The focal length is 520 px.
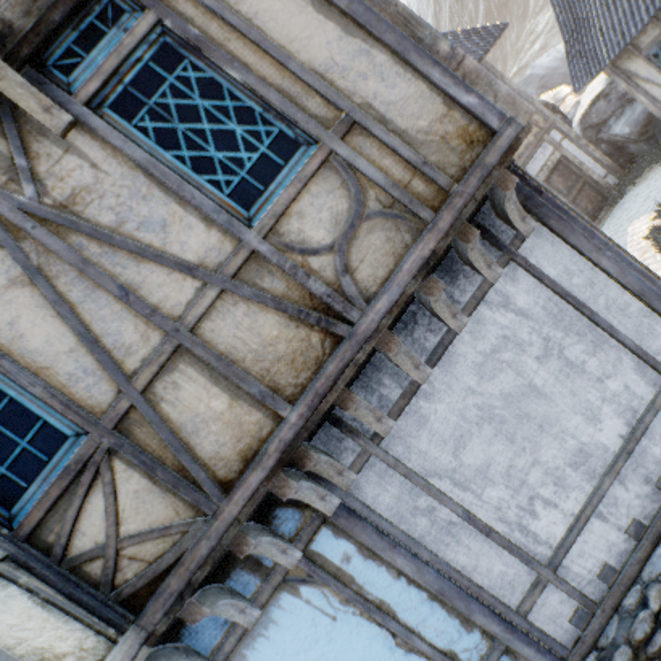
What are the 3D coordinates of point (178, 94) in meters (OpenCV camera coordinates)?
(-1.01, -1.61, 3.68)

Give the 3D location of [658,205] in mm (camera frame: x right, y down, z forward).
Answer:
(7489, -2854, 10921)

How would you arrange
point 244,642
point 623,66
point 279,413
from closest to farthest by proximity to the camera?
point 279,413 < point 244,642 < point 623,66

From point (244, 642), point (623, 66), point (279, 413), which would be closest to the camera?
point (279, 413)

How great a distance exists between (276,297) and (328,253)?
47 cm

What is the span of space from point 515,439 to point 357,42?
3276 mm

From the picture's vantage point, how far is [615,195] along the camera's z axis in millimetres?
14784

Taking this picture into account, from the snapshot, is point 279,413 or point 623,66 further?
point 623,66

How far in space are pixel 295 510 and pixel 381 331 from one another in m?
1.59

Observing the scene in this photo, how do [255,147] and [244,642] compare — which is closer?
[255,147]

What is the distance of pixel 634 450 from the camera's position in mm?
4109

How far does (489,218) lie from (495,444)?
1.89 m

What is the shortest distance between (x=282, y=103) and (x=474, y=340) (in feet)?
7.57

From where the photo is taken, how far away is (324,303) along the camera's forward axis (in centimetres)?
360

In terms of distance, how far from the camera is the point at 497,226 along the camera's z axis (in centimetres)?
422

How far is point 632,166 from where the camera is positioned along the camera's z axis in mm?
15080

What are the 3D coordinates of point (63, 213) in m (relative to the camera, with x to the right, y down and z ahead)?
(-1.72, -0.77, 3.63)

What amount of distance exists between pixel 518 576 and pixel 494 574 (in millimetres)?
206

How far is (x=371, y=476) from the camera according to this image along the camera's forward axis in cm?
411

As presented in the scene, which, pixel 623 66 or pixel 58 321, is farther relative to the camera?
pixel 623 66

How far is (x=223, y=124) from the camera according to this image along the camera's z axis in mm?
3671

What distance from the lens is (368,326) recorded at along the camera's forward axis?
3.54 m

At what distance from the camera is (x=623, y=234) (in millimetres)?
12439
